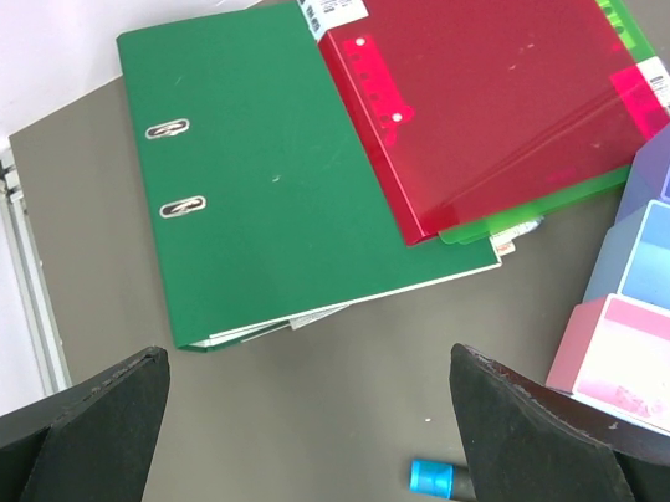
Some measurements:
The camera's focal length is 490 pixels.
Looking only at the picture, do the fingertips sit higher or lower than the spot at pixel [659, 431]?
higher

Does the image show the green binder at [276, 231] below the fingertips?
no

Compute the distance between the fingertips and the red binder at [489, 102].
roughly 37.3 cm

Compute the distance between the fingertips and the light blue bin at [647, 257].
roughly 37.7 cm

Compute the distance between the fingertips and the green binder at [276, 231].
roughly 27.3 cm

